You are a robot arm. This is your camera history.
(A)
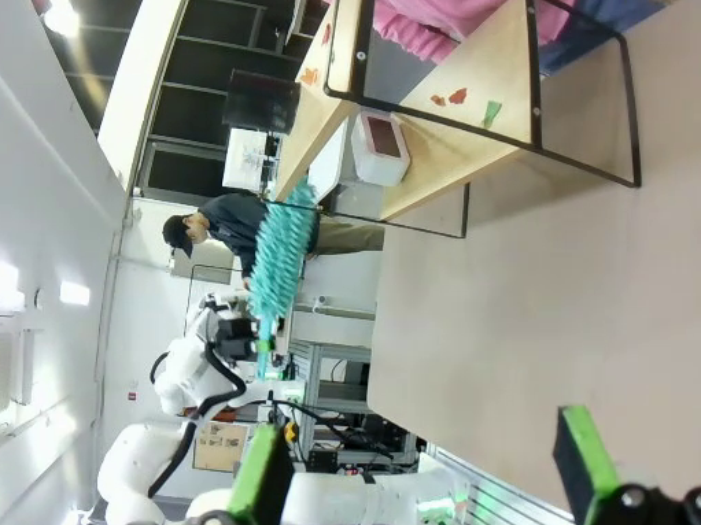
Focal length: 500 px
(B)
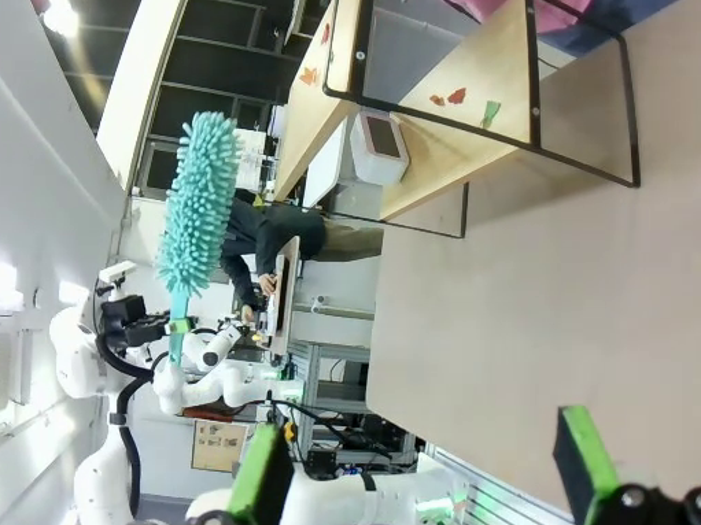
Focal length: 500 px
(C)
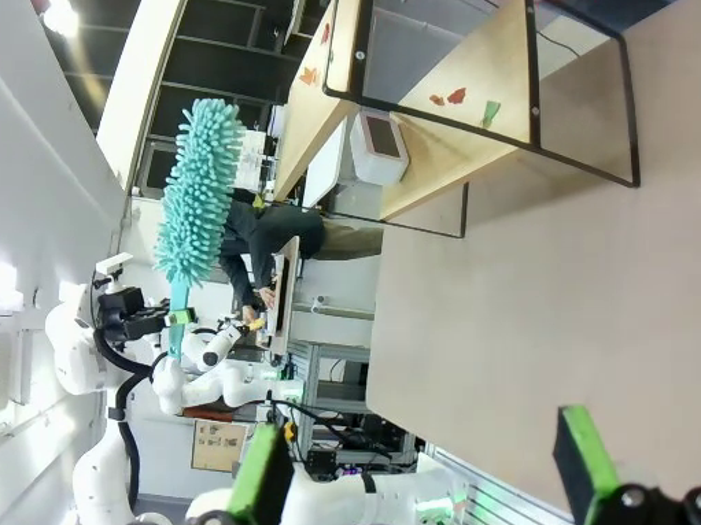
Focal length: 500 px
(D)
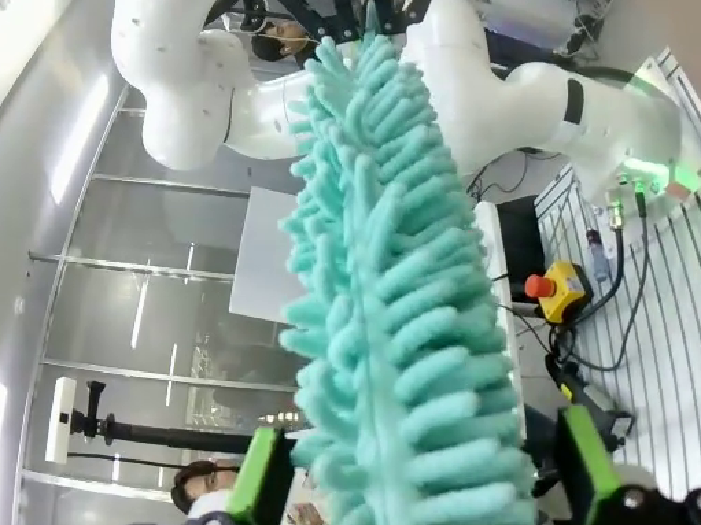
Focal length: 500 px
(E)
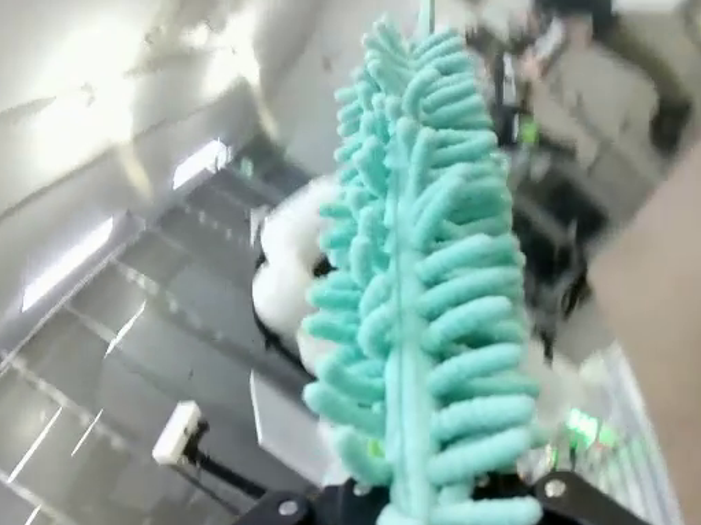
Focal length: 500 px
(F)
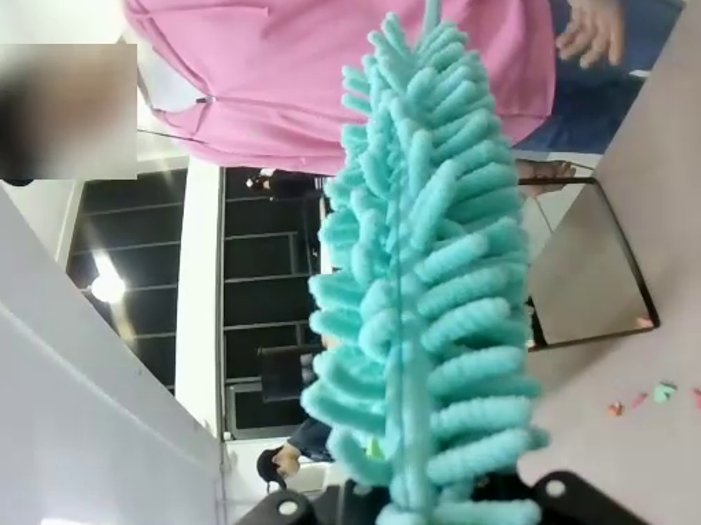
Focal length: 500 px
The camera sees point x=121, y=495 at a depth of 10 ft.
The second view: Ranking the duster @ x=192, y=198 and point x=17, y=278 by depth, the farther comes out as point x=17, y=278.
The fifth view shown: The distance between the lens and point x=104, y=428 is 8 ft.
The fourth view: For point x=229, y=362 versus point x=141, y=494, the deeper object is point x=229, y=362.
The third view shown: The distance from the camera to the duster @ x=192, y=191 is 2 ft.
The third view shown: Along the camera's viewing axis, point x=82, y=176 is 13 ft out.
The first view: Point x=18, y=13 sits 7 ft from the camera.
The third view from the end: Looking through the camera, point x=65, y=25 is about 7 ft away.
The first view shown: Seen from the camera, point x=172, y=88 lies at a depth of 19 ft.
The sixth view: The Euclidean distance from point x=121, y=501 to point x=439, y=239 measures 12 ft.
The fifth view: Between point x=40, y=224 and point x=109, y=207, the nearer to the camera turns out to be point x=40, y=224.
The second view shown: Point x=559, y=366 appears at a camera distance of 2 ft.
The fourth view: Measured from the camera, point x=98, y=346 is 8 ft away.
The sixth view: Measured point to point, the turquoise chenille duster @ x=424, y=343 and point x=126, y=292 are 21 ft apart.
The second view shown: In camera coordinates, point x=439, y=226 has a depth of 3 ft.
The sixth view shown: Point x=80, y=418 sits 8 ft from the camera.
